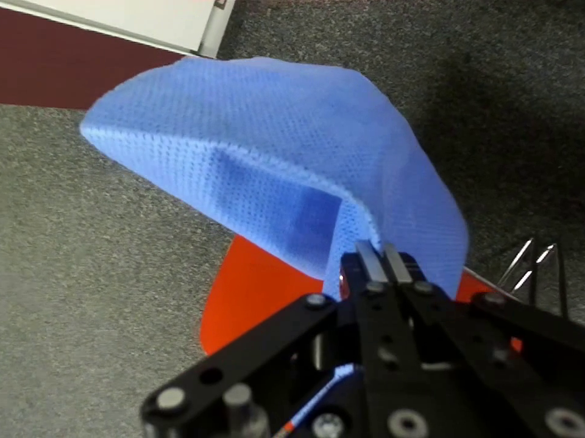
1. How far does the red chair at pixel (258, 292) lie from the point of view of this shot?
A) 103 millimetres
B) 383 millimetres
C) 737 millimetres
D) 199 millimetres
C
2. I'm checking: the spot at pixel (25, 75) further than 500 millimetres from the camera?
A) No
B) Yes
B
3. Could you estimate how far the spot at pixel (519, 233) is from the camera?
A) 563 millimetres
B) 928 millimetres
B
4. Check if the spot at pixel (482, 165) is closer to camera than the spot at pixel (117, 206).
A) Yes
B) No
A
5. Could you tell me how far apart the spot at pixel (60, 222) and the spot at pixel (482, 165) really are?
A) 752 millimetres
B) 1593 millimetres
B
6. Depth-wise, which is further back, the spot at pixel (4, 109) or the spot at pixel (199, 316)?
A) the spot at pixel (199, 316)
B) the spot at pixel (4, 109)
B
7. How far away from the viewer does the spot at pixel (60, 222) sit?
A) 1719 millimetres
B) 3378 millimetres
A
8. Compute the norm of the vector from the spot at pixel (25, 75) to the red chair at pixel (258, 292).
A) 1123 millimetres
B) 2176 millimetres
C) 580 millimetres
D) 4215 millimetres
C
